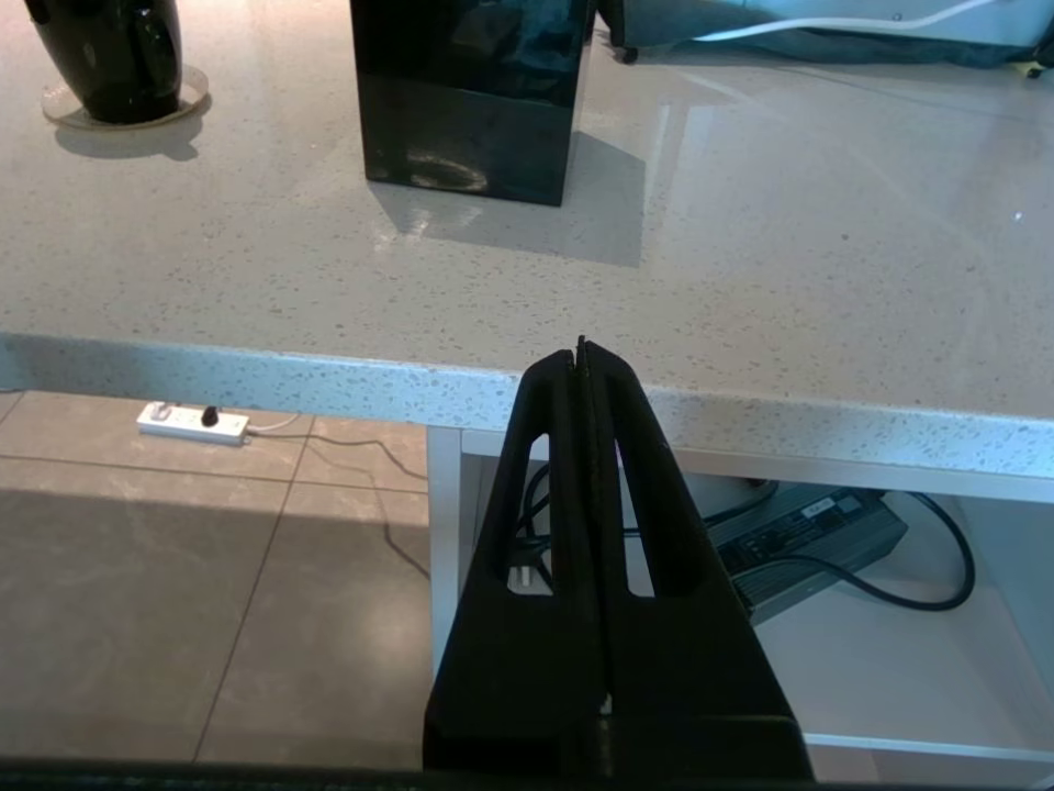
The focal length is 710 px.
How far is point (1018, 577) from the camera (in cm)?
59.8
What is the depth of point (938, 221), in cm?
43.2
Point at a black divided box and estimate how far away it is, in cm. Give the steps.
Position in the image: (464, 62)
Opposite edges: (359, 102), (576, 102)
Apparent size = 576 - 359 = 217 px
True size ≈ 12.4 cm
Depth = focal length · true size / apparent size = 710 · 12.4 / 217 = 40.6 cm
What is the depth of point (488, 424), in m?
0.32
